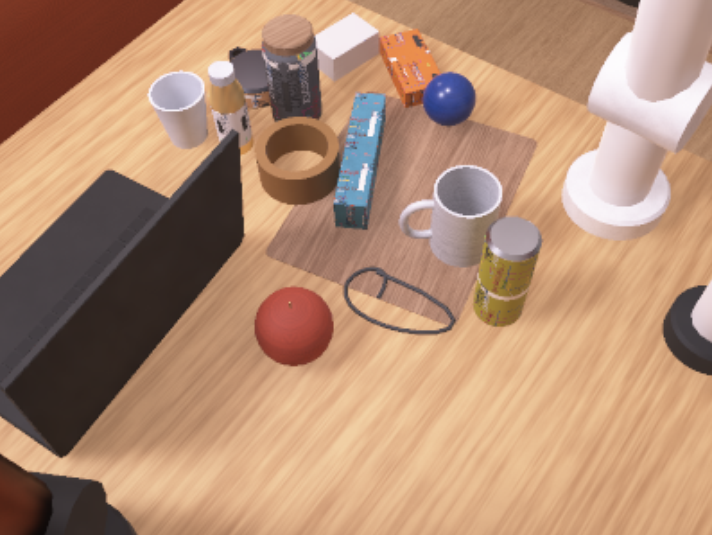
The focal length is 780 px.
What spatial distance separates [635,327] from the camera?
849mm

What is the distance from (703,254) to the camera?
898 mm

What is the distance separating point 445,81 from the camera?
96.7cm

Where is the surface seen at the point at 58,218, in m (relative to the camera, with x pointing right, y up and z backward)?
(-0.363, 0.060, -0.936)

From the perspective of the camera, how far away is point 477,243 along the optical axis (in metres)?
0.860

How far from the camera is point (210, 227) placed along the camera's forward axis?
80.9 cm

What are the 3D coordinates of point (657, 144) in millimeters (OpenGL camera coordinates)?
(300, 123, -797)

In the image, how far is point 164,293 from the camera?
789 mm

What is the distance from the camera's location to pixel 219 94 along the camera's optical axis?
3.008ft

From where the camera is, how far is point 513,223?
2.503 feet

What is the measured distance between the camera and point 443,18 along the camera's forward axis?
212.9cm
